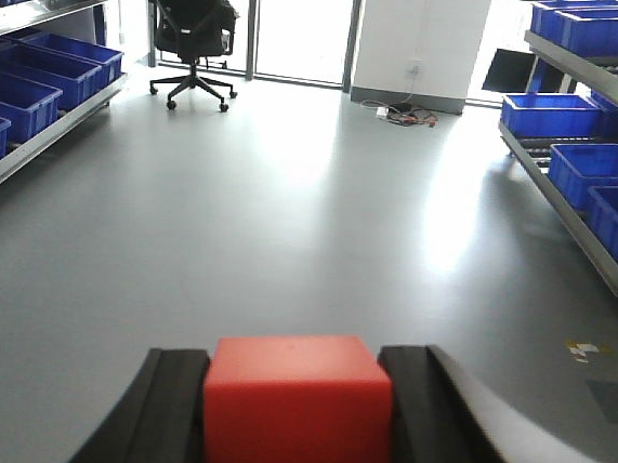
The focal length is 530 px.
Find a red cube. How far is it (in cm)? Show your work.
Location: (298, 412)
Edge pixels: (205, 425), (389, 425)
Apparent span = 389 - 205 = 184 px
Physical span ~ 3.2 cm
Distance = focal length * physical span / apparent span = 530 * 3.2 / 184 = 9.2 cm
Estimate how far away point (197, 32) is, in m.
3.378
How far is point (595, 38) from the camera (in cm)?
248.5
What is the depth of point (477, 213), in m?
2.644
